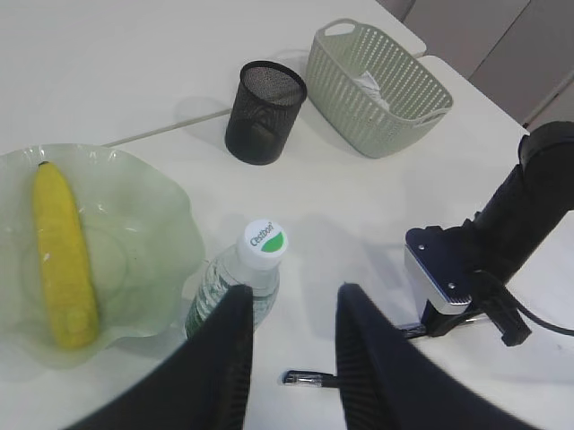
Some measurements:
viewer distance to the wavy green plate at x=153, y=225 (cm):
45
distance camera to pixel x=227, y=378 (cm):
8
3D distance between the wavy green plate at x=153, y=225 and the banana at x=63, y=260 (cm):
9
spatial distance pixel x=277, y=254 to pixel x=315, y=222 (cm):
27
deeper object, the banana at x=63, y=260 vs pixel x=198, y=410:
banana at x=63, y=260
